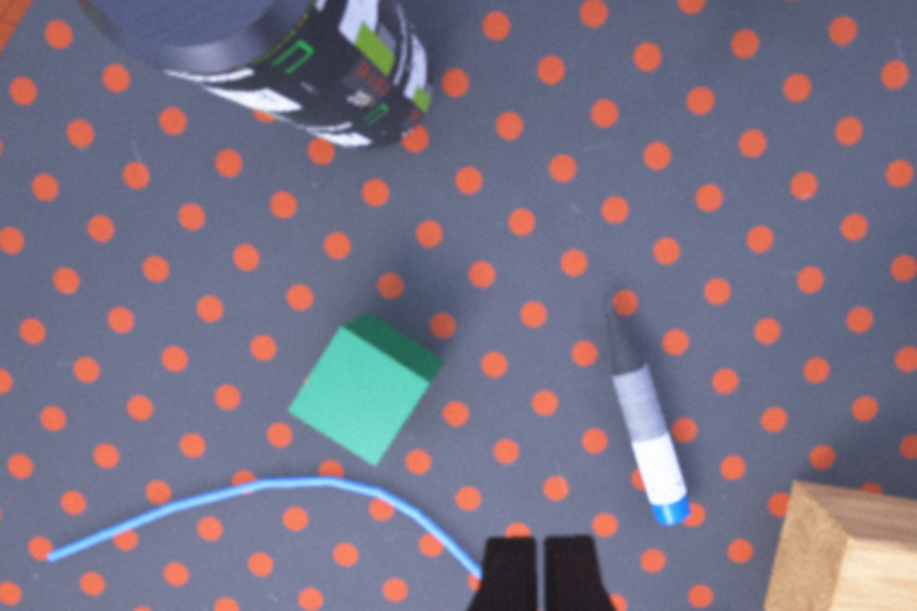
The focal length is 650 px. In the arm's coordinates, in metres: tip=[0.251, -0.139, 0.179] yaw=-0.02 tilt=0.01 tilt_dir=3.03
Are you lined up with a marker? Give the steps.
Marker: pixel (645, 424)
Where the gripper would land: (541, 383)
Gap right in the image ~ 0.040 m
Gap up in the image ~ -0.013 m
Image right, in the arm's axes = (cos(yaw), sin(yaw)) = (cos(-0.02), sin(-0.02)) = (1.000, -0.020)
Image up, in the arm's axes = (-sin(yaw), cos(yaw)) = (0.020, 1.000)
Move = gap right * image right + gap up * image up = 0.040 * (1.000, -0.020) + (-0.013) * (0.020, 1.000) = (0.040, -0.014) m
Target = tip + move = (0.251, -0.139) + (0.040, -0.014) = (0.291, -0.153) m
Length of the move = sqrt(0.040**2 + (-0.014)**2) = 0.042 m
Lined up (within 0.02 m)? 0.042 >= 0.02, so no
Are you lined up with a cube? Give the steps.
Cube: pixel (367, 386)
Where the gripper would land: (541, 383)
Gap right in the image ~ -0.063 m
Gap up in the image ~ 0.010 m
Image right, in the arm's axes = (cos(yaw), sin(yaw)) = (cos(-0.02), sin(-0.02)) = (1.000, -0.020)
Image up, in the arm's axes = (-sin(yaw), cos(yaw)) = (0.020, 1.000)
Move = gap right * image right + gap up * image up = -0.063 * (1.000, -0.020) + 0.010 * (0.020, 1.000) = (-0.063, 0.011) m
Target = tip + move = (0.251, -0.139) + (-0.063, 0.011) = (0.188, -0.128) m
Length of the move = sqrt((-0.063)**2 + 0.011**2) = 0.064 m
Lined up (within 0.02 m)? 0.064 >= 0.02, so no
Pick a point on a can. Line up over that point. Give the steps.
Can: pixel (262, 26)
Where the gripper would land: (541, 383)
Gap right in the image ~ -0.052 m
Gap up in the image ~ 0.104 m
Image right, in the arm's axes = (cos(yaw), sin(yaw)) = (cos(-0.02), sin(-0.02)) = (1.000, -0.020)
Image up, in the arm's axes = (-sin(yaw), cos(yaw)) = (0.020, 1.000)
Move = gap right * image right + gap up * image up = -0.052 * (1.000, -0.020) + 0.104 * (0.020, 1.000) = (-0.050, 0.105) m
Target = tip + move = (0.251, -0.139) + (-0.050, 0.105) = (0.201, -0.034) m
Length of the move = sqrt((-0.050)**2 + 0.105**2) = 0.116 m
Lined up to begin with (within 0.02 m)? 0.116 >= 0.02, so no
